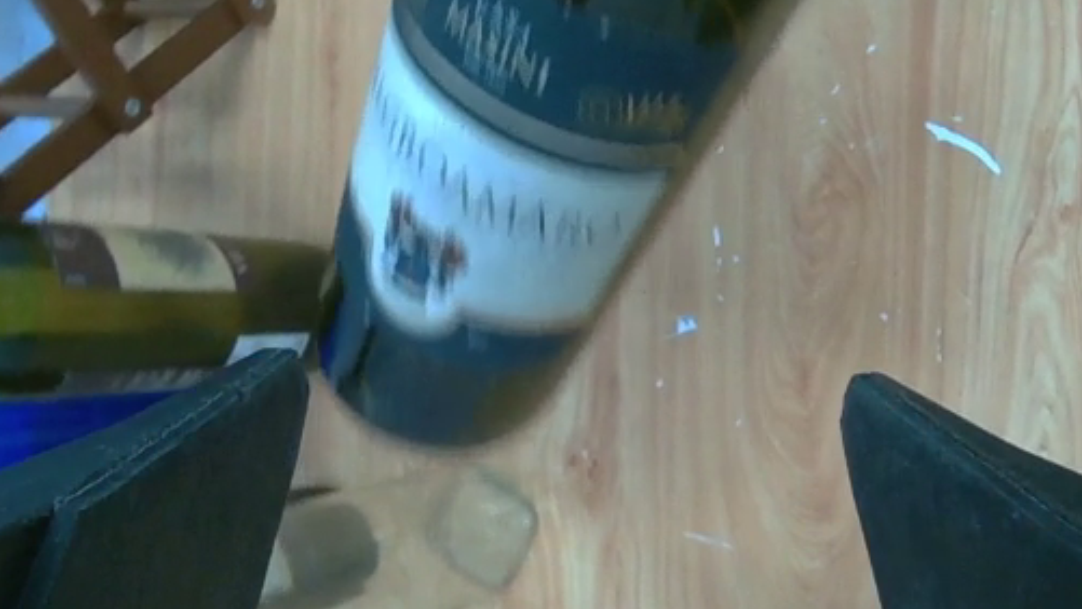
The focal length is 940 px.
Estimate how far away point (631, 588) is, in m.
0.423
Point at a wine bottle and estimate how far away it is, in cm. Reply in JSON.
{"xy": [22, 309], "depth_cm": 35.0}
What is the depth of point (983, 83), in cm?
36.1
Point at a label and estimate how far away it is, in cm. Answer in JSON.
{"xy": [499, 223], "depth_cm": 19.5}
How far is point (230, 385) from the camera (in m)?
0.126
